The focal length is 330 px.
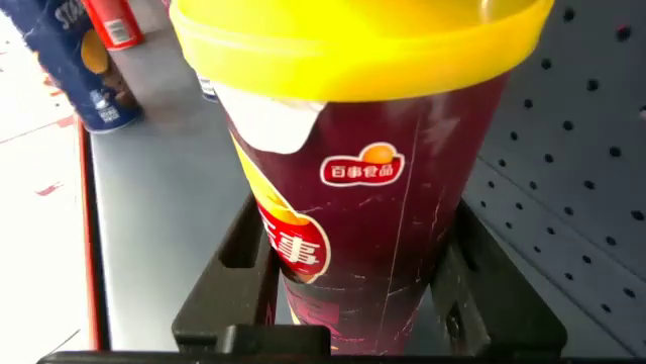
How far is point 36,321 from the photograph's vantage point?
9.89 inches

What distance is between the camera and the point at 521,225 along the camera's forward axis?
263 mm

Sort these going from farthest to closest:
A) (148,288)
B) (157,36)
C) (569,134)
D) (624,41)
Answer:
(157,36) > (148,288) > (569,134) > (624,41)

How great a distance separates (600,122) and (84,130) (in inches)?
19.87

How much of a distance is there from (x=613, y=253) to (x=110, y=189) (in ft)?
1.377

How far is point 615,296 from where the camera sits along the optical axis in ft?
0.708

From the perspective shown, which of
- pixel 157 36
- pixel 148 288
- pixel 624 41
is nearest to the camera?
pixel 624 41

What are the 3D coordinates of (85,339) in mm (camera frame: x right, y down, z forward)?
(-172, 110, 237)

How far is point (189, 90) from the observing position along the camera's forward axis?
1.516ft

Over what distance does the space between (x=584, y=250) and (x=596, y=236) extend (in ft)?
0.050

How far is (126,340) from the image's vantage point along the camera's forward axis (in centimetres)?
23.5

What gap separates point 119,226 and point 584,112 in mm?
366

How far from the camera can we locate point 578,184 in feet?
0.691

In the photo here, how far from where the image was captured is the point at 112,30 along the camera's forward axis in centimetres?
54.0

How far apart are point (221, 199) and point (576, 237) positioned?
0.944ft

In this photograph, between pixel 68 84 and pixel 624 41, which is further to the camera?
pixel 68 84

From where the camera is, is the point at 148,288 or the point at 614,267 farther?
the point at 148,288

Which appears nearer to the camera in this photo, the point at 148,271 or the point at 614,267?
the point at 614,267

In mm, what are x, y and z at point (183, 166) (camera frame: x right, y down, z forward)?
(-152, -20, 355)

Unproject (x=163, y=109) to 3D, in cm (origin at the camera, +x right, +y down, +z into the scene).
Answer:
(-21.2, -9.8, 43.1)

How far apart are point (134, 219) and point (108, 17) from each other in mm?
407

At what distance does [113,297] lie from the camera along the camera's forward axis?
0.256m

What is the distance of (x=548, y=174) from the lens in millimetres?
227
